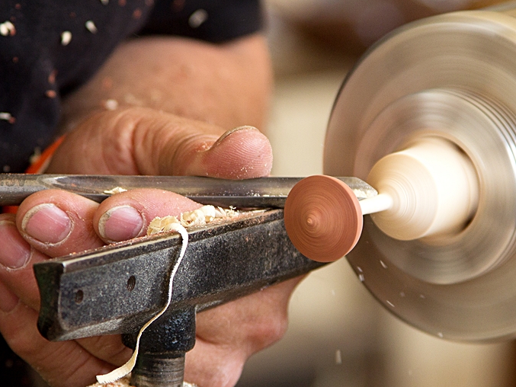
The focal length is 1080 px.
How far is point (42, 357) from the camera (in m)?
0.46
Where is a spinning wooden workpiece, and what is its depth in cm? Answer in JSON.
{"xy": [396, 208], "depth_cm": 41.5}
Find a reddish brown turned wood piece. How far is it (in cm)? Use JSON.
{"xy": [323, 218], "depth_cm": 37.3}
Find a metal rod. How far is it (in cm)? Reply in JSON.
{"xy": [109, 186], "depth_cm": 41.1}
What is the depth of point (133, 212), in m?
0.40
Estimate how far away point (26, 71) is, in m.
0.51
